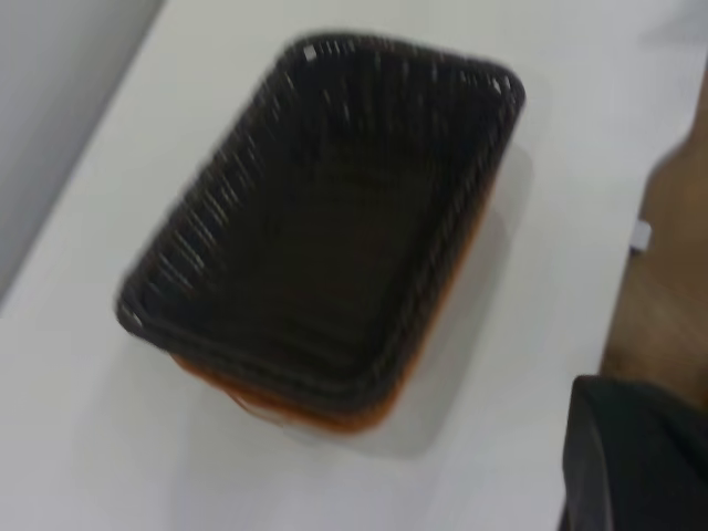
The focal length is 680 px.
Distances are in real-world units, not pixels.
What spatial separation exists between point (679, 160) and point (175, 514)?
1324 millimetres

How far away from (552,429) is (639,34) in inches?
14.89

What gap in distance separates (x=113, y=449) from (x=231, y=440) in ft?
0.367

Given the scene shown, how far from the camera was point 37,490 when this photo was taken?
606 millimetres

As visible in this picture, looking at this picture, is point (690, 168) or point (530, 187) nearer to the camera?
point (530, 187)

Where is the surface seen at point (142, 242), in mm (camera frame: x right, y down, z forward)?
(-219, -31, 681)

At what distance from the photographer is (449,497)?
0.521m

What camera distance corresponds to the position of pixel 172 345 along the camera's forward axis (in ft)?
1.442

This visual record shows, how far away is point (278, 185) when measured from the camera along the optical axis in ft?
1.977

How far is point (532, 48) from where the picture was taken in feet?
2.158

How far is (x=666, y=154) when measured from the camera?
0.589 meters

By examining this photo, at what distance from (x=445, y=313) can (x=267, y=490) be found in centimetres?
20.7

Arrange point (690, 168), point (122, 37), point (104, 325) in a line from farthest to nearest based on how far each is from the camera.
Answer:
point (690, 168)
point (122, 37)
point (104, 325)

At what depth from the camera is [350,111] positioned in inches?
23.61

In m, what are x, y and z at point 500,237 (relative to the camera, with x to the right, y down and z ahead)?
(0.121, -0.032, 0.592)

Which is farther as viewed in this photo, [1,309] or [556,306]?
[1,309]

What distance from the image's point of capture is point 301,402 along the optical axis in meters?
0.401

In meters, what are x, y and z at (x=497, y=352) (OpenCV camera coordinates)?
(0.111, 0.065, 0.554)

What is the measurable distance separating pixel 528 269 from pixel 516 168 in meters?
0.099

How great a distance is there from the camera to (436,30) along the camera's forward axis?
691mm

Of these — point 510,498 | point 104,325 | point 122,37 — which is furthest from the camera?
point 122,37

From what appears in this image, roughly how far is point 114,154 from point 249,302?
273 mm
